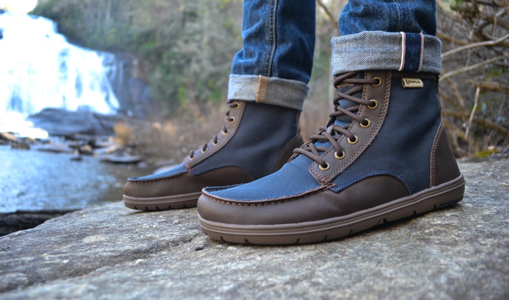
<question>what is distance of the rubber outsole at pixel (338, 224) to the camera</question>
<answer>0.61 m</answer>
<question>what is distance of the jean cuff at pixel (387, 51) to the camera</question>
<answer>0.64 m</answer>
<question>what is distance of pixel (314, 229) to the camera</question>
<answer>0.61 m</answer>
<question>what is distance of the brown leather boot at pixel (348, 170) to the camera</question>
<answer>0.64 m</answer>
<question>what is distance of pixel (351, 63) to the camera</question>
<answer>0.66 m</answer>
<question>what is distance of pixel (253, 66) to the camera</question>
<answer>0.81 m</answer>
